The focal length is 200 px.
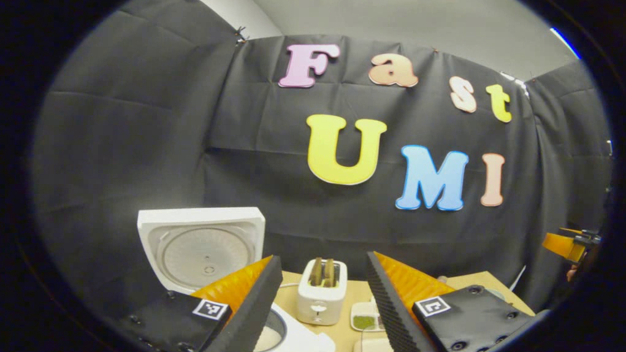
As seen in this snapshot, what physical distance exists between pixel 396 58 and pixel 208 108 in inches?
41.44

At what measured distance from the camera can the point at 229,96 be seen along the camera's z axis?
0.917m

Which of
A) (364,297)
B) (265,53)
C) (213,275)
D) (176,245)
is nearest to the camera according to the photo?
(176,245)

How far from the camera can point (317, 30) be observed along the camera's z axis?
1833 millimetres

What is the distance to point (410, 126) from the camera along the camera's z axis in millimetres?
810

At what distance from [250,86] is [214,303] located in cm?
108.0

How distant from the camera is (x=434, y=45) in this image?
152.9cm

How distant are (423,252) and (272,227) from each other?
29.43 inches

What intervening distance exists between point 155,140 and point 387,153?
1018 mm

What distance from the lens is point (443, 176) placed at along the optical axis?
78.5 centimetres

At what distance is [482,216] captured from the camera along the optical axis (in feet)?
2.375

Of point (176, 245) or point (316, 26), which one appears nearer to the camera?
point (176, 245)

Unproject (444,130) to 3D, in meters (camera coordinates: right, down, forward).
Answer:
(0.640, -0.252, 0.775)

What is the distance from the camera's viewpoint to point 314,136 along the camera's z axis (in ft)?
2.831

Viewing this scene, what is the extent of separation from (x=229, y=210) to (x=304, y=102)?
0.721 metres

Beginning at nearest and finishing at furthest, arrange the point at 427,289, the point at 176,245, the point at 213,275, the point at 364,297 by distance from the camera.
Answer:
the point at 427,289 → the point at 176,245 → the point at 213,275 → the point at 364,297

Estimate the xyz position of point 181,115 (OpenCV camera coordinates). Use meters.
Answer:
(-0.609, -0.309, 0.709)

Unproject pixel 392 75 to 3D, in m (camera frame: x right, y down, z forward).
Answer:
(0.405, -0.585, 0.820)

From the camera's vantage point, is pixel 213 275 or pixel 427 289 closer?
pixel 427 289

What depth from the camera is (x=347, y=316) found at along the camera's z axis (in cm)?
50.1

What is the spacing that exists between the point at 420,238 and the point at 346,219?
0.385 m

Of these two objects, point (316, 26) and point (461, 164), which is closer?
point (461, 164)

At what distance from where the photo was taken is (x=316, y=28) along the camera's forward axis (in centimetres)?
180.0
